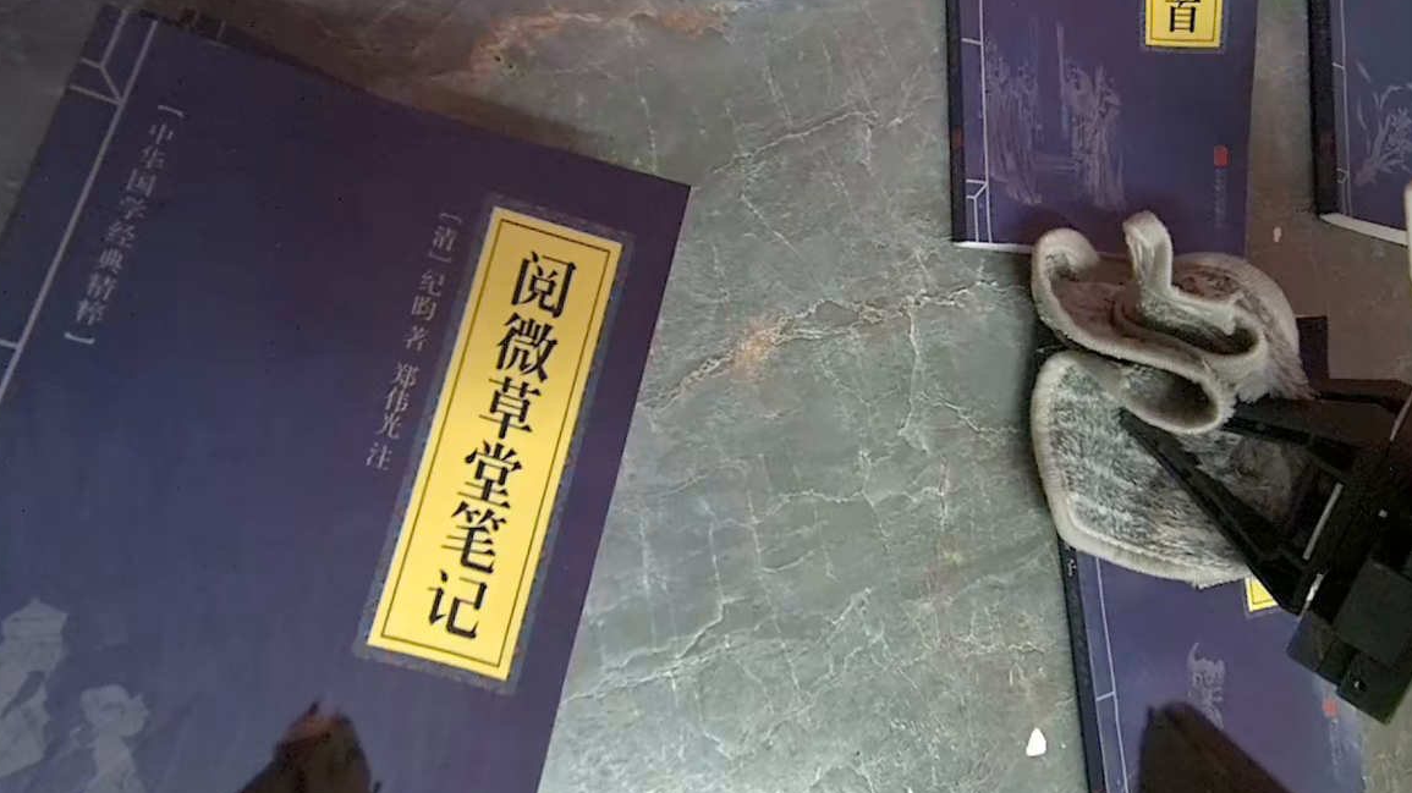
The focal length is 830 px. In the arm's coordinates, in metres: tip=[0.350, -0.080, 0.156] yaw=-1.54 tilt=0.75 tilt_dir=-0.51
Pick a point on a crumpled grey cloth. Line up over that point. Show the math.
Crumpled grey cloth: at (1103, 434)
Going straight down, the gripper lands at: (568, 599)
Gap right in the picture ≈ 0.202 m
Gap up in the picture ≈ 0.031 m
Picture right, in the arm's axes = (cos(yaw), sin(yaw)) = (cos(-1.54), sin(-1.54)) = (0.031, -1.000)
Picture up, in the arm's axes = (-sin(yaw), cos(yaw)) = (1.000, 0.031)
Move = gap right × picture right + gap up × picture up = 0.202 × (0.031, -1.000) + 0.031 × (1.000, 0.031) = (0.037, -0.201) m
Goal = tip + move = (0.350, -0.080) + (0.037, -0.201) = (0.387, -0.281) m
Length of the move = √(0.037² + (-0.201)²) = 0.204 m
Lined up before moving (within 0.02 m)? 0.204 ≥ 0.02, so no
